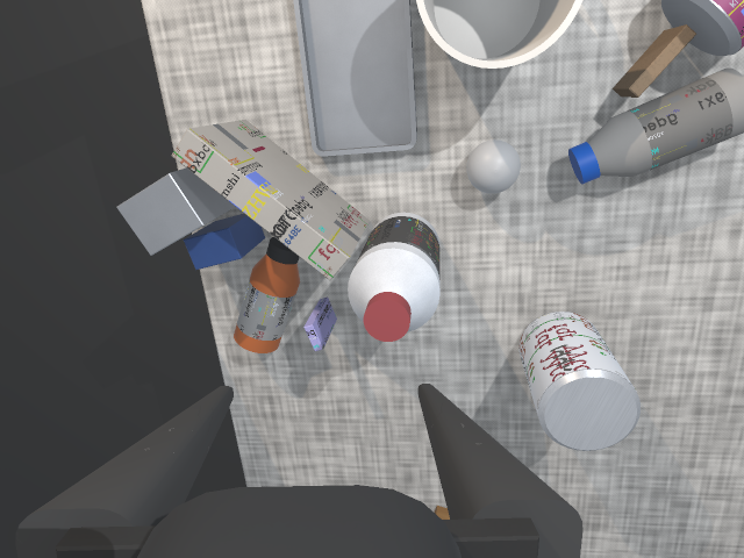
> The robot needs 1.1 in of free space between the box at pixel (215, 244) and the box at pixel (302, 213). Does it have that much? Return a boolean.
true
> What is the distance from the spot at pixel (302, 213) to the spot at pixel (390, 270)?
about 3.1 in
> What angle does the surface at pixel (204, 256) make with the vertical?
about 90°
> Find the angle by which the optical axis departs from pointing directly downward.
about 22°
